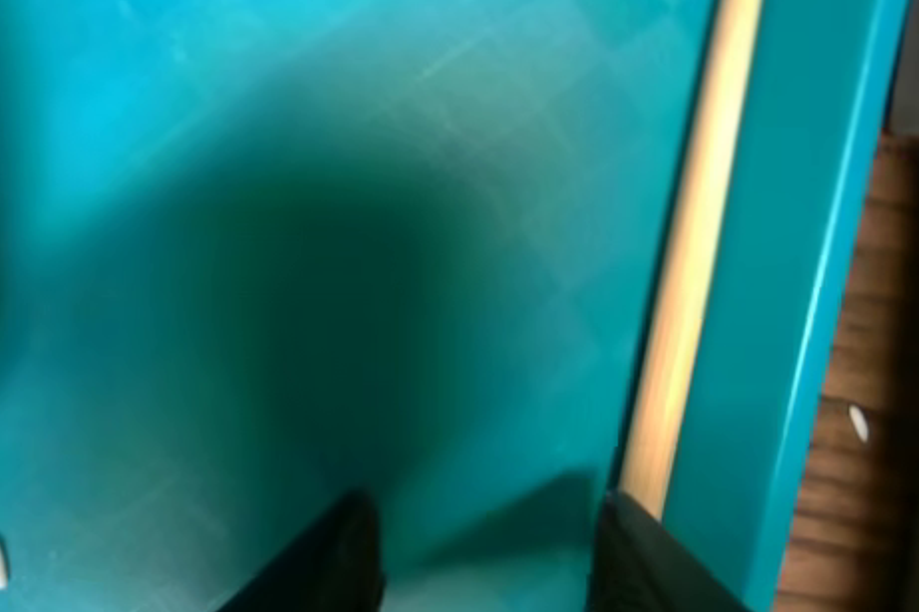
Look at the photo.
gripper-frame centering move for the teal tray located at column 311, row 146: 25 mm left, then 52 mm up
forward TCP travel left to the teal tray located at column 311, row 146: 21 mm
